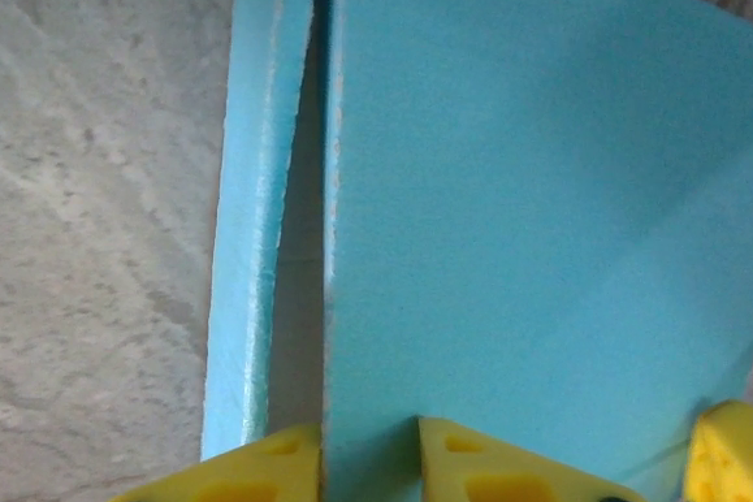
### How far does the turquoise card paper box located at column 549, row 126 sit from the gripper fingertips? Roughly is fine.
7 cm.

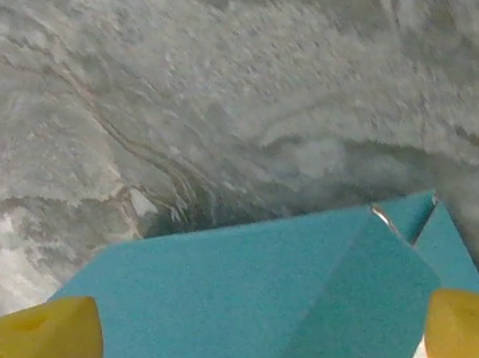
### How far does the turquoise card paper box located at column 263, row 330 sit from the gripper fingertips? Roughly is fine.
5 cm.

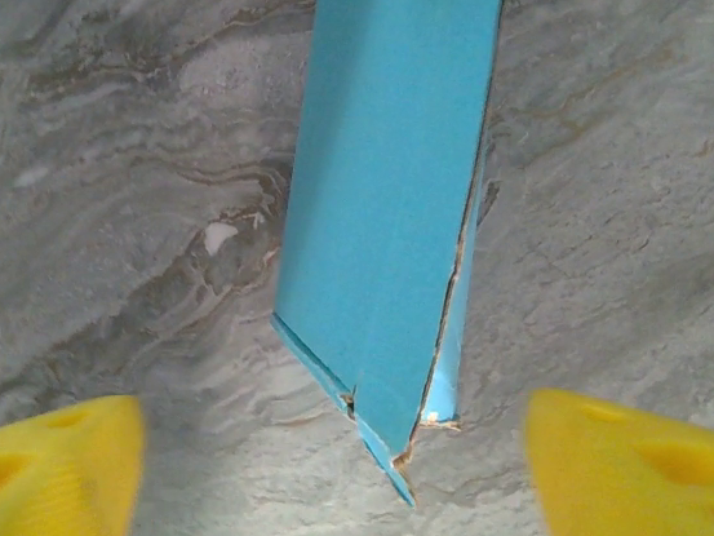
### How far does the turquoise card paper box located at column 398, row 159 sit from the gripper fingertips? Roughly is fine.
8 cm.

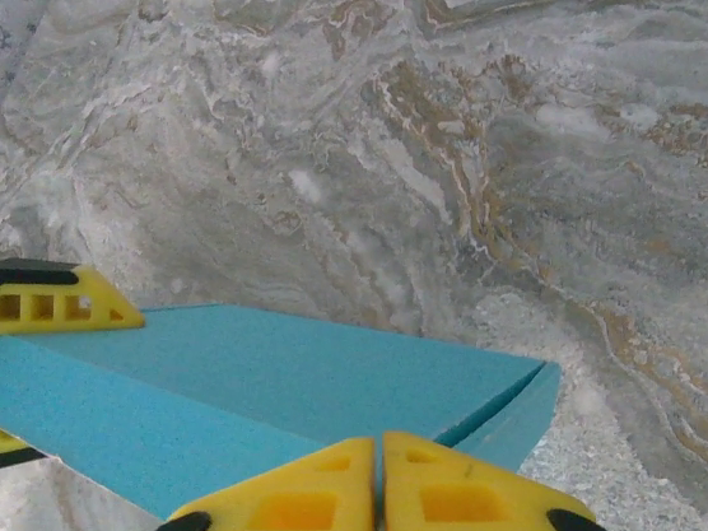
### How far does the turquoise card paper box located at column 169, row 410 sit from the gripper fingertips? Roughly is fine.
7 cm.

